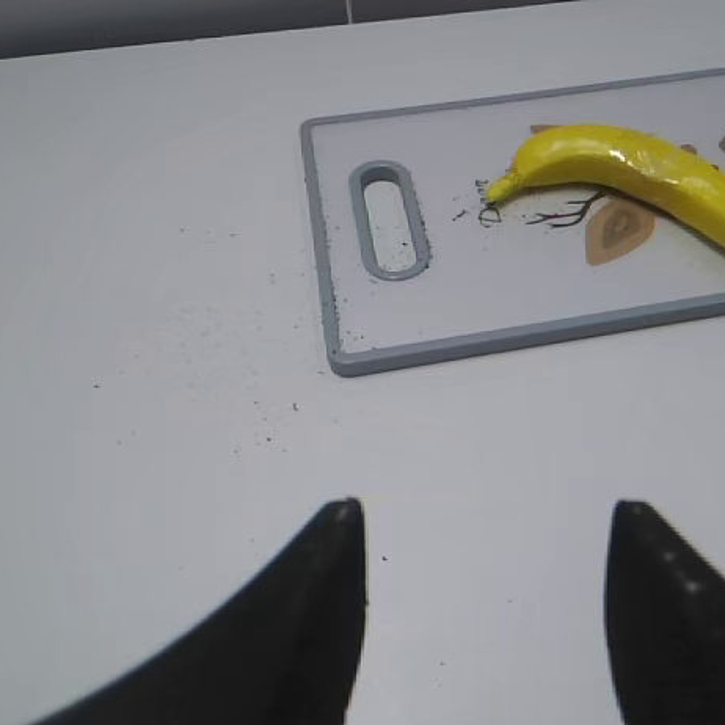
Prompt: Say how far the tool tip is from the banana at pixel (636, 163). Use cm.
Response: Around 38.5 centimeters, I'd say.

